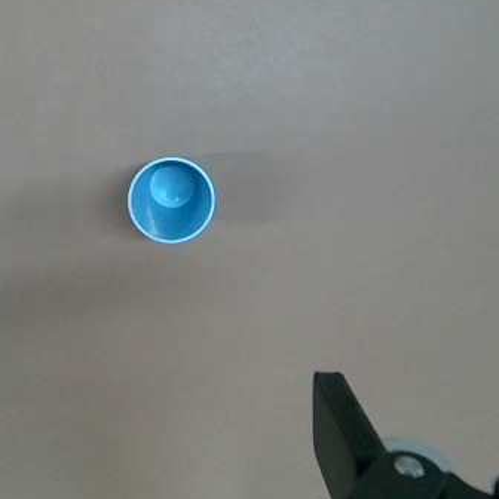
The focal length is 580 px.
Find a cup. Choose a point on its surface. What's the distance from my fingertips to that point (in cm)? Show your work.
Where the fingertips would meet: pixel (144, 383), depth ~ 16.4 cm
Cup: pixel (170, 193), depth ~ 60.5 cm
Ahead = object depth - fingertip depth = 60.5 - 16.4 = 44.1 cm
Right of the fingertips ~ -0.2 cm
Down from the fingertips ~ -4.0 cm
Distance = sqrt(ahead**2 + right**2 + down**2) = sqrt(44.1**2 + (-0.2)**2 + (-4.0)**2) = 44.3 cm
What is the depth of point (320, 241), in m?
0.622
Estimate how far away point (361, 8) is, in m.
0.592
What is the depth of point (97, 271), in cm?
63.1
